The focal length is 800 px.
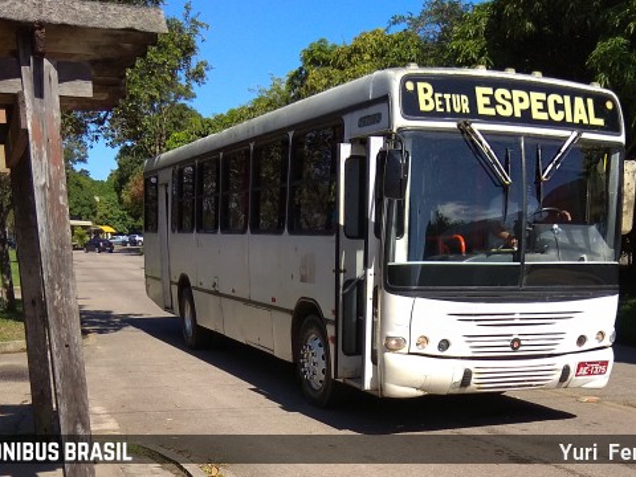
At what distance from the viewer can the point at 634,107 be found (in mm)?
13122

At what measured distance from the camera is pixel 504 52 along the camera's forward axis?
17.5m

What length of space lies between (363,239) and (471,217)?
1024 millimetres

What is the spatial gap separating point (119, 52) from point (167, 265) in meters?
10.4

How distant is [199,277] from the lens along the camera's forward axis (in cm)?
1297

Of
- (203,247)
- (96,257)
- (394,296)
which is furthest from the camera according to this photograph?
(96,257)

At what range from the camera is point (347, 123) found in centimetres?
798

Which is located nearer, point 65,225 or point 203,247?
point 65,225

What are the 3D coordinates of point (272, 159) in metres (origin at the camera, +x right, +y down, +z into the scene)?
(-0.56, -0.97, 9.90)

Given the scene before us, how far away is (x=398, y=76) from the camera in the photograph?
7255mm

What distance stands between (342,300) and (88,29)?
3907mm

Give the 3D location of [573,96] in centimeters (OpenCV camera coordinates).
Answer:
(251, -140, 779)

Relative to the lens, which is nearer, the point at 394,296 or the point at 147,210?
the point at 394,296

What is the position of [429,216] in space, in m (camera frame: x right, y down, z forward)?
(1.00, -0.20, 7.16)

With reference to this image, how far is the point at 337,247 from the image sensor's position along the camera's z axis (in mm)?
7945

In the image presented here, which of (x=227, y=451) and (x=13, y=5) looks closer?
(x=13, y=5)

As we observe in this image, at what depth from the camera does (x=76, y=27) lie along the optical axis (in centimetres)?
445

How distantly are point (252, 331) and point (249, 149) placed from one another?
2408 millimetres

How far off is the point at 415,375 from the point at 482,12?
13301 millimetres

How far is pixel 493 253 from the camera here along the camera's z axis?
23.8 ft

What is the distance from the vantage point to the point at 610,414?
830 centimetres

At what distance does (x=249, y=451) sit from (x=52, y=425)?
5.42 feet

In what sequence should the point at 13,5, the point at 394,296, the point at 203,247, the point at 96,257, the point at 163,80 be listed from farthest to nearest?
1. the point at 96,257
2. the point at 163,80
3. the point at 203,247
4. the point at 394,296
5. the point at 13,5
